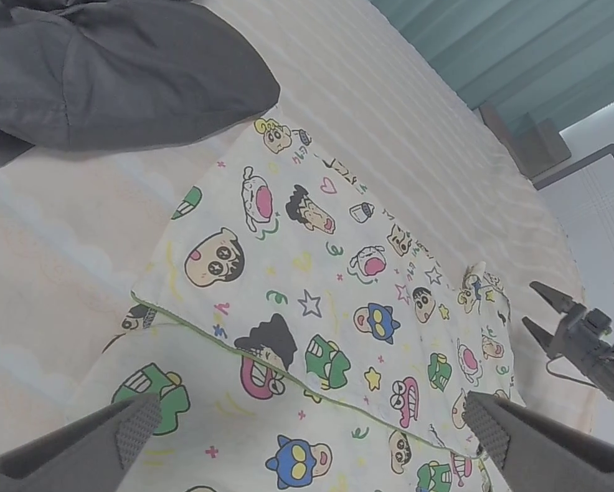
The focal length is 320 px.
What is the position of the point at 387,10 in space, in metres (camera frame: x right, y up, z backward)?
(0.343, 1.006, -1.171)

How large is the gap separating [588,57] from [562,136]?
0.413m

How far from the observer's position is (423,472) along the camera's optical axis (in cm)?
28.3

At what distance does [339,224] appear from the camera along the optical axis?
0.344 m

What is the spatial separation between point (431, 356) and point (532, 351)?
35.3 cm

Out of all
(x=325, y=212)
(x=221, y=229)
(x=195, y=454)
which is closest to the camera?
(x=195, y=454)

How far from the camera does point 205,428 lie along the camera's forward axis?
0.604 feet

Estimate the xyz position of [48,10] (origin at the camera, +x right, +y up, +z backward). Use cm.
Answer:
(-20.3, 18.2, -17.3)

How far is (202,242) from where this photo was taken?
0.237 metres

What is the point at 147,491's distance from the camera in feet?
0.491

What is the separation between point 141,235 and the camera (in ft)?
0.702

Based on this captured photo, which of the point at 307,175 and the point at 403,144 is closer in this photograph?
the point at 307,175

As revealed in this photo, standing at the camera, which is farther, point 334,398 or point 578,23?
point 578,23

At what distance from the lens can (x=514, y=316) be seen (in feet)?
1.868

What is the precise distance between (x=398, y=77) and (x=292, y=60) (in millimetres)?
398

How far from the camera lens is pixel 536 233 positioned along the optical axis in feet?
2.463

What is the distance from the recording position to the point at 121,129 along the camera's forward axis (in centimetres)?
20.4

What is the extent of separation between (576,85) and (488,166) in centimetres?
96.2

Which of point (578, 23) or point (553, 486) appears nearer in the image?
point (553, 486)

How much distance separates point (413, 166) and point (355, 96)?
0.159 metres

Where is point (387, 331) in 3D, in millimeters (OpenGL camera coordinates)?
(83, -89, -327)

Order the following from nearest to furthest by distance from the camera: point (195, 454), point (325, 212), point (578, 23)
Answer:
point (195, 454)
point (325, 212)
point (578, 23)

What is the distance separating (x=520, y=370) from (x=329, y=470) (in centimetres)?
47.3
